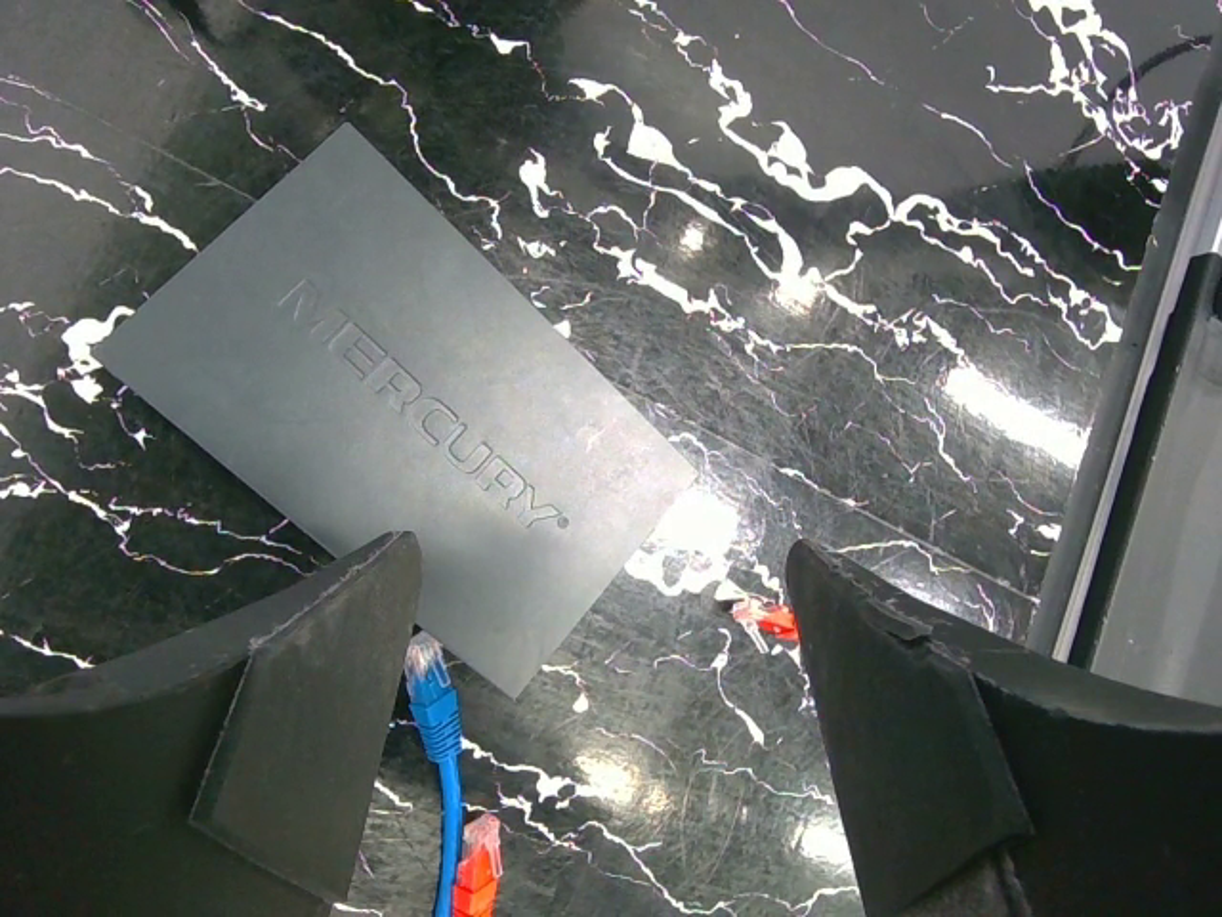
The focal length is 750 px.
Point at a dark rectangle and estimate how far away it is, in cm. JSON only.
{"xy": [340, 348], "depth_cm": 22.1}
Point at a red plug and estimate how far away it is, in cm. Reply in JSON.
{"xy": [478, 879], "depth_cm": 24.8}
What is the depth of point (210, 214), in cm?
23.2
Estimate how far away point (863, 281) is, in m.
0.31
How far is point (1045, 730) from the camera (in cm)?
6.5
